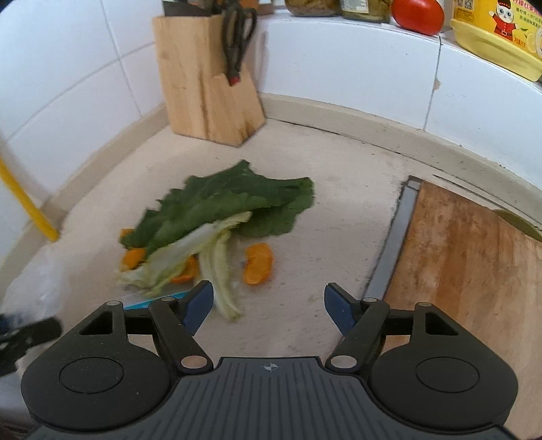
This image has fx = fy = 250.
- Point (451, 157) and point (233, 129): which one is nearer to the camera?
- point (451, 157)
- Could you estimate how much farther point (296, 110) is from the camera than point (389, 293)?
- 175 millimeters
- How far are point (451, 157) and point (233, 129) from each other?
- 294 millimeters
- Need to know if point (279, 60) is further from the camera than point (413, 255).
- yes
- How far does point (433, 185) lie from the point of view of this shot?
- 231 millimeters
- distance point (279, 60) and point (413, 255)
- 311 millimeters
